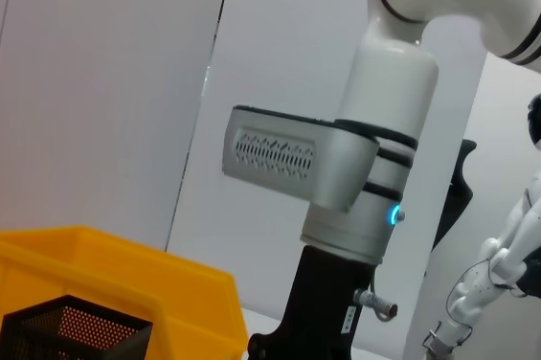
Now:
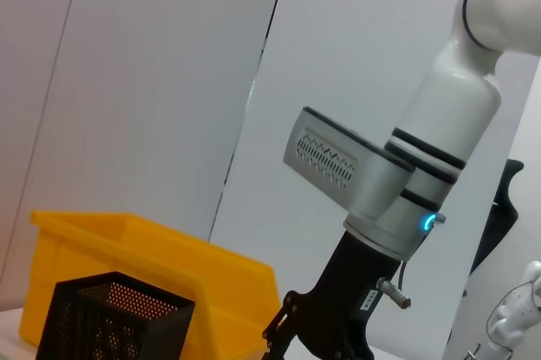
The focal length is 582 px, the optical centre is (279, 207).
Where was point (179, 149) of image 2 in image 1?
[131, 154]
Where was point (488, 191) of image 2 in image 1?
[442, 181]
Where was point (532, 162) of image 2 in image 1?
[485, 140]
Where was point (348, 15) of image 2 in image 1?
[297, 10]
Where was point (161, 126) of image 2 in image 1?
[110, 132]
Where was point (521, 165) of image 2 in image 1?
[474, 144]
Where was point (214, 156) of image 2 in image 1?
[169, 157]
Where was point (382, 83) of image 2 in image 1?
[334, 78]
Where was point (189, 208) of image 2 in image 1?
[145, 212]
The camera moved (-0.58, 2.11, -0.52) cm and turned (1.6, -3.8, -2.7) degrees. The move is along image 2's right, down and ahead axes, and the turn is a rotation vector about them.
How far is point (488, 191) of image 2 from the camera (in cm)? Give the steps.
Match in image 1: (442, 181)
Lens distortion: small
Corrected for the turn = (442, 181) rotated by (-1.6, 3.8, 2.7) degrees = (485, 206)
Disparity in y = 206 - 191 = 15 px
Pixels from centre = 206 - 207 = -1 px
Depth = (focal length × move down - pixels from centre × move ahead) / disparity = (582 × 2.11 - (-1) × (-0.52)) / 15 = (1228.02 - 0.52) / 15 = 1227.5 / 15 = 81.8 cm
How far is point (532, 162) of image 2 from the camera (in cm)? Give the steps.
Match in image 1: (485, 140)
Lens distortion: small
Corrected for the turn = (485, 140) rotated by (-1.6, 3.8, 2.7) degrees = (532, 166)
Disparity in y = 166 - 162 = 4 px, too small to triangulate
Depth by eye ≈ 242.1 cm
